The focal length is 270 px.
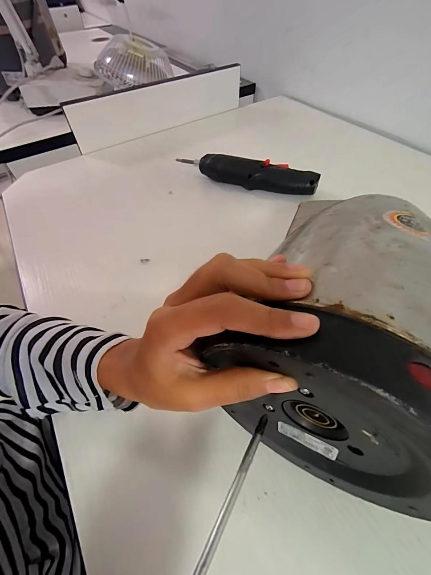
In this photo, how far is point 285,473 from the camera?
210 millimetres

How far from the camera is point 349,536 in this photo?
0.19 metres

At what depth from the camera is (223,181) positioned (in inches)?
17.48

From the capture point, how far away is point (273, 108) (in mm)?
646

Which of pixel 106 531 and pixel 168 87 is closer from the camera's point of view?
pixel 106 531

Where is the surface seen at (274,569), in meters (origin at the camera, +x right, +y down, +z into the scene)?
(0.040, 0.187, 0.188)

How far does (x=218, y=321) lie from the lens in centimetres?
11.8

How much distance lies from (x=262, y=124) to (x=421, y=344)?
653 millimetres

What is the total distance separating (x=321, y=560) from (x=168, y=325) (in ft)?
0.64

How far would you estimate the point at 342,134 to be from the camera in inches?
22.40

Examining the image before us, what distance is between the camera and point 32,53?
60.3 cm

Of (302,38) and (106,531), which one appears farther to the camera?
(302,38)

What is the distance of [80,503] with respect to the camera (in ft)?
0.70

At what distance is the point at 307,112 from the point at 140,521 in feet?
2.48

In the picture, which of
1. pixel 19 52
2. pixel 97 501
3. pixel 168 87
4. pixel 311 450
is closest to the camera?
pixel 311 450

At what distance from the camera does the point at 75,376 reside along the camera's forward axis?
0.19 meters

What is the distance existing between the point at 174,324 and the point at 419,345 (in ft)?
0.34

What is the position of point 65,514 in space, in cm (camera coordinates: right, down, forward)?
(-17.9, 26.9, 33.2)

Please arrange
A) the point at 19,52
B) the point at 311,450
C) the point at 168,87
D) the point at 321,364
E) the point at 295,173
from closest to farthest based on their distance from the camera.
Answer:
the point at 321,364, the point at 311,450, the point at 295,173, the point at 168,87, the point at 19,52

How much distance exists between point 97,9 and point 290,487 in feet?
7.70

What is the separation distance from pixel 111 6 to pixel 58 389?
79.46 inches

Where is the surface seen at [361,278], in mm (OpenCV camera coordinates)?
(72, -5, 131)

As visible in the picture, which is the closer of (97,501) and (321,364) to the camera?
(321,364)
